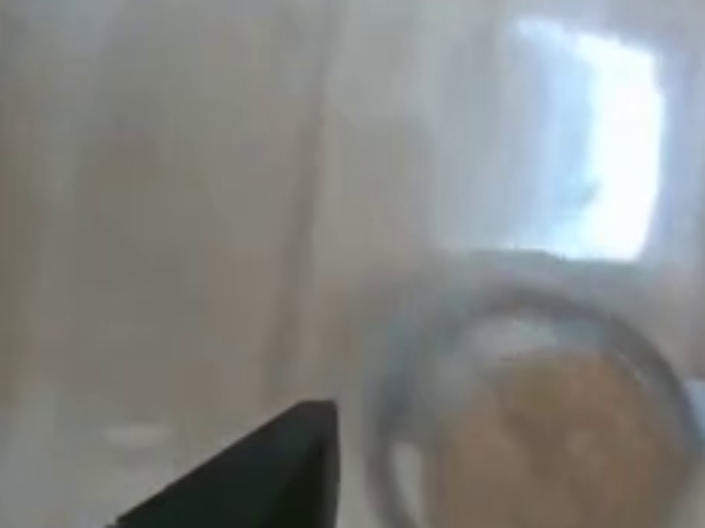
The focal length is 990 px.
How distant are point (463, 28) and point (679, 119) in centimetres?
4.1

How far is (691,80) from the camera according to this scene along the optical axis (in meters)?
0.167

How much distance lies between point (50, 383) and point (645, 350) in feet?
0.333

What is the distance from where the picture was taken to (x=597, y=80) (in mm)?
167

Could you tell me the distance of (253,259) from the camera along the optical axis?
16.8 cm

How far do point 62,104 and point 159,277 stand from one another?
0.032 metres

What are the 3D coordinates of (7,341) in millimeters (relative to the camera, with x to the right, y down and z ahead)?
(-56, 13, 169)

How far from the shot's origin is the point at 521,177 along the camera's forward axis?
16.8cm

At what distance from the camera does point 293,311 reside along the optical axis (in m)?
0.169

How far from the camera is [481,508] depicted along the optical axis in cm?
17.1

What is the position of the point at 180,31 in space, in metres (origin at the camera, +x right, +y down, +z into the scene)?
(-0.027, -0.038, 0.166)

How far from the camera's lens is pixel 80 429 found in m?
0.170

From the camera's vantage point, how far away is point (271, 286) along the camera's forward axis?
0.553ft

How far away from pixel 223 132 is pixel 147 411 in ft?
0.159

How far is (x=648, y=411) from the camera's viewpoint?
170 millimetres

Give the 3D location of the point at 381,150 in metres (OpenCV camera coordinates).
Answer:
(0.005, -0.019, 0.167)

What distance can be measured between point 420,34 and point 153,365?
0.071 m

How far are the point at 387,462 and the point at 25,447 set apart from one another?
60 mm
